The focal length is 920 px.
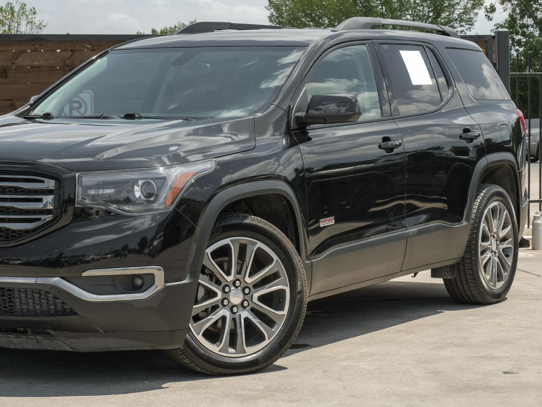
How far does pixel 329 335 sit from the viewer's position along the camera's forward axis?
5875 mm

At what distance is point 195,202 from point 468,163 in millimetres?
2731

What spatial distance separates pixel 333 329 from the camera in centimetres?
605

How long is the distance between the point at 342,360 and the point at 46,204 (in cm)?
191

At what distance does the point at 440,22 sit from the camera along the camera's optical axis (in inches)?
2642

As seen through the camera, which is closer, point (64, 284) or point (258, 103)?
point (64, 284)

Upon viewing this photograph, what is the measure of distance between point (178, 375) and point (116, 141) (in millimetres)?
1272

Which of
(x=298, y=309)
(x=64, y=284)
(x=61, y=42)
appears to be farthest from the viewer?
(x=61, y=42)

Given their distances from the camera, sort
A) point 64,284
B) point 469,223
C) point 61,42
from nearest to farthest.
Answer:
1. point 64,284
2. point 469,223
3. point 61,42

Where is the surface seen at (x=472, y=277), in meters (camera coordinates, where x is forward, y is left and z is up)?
(6.68, -1.47, -0.54)

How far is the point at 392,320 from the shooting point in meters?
6.38

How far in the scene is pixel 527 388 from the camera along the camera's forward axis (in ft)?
15.0

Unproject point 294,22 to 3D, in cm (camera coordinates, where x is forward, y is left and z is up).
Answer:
(7036, -181, 1385)

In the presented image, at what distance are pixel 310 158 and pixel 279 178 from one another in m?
0.32

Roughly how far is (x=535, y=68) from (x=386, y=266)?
3001 centimetres

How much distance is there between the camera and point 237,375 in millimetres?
4803

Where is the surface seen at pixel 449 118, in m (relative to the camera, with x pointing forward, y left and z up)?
(6.42, -1.25, 0.60)

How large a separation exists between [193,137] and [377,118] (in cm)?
158

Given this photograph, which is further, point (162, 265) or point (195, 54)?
point (195, 54)

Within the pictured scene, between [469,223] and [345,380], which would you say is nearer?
[345,380]

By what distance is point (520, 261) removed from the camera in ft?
30.3

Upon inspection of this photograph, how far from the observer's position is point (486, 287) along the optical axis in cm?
682

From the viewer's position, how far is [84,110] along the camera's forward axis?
565 centimetres
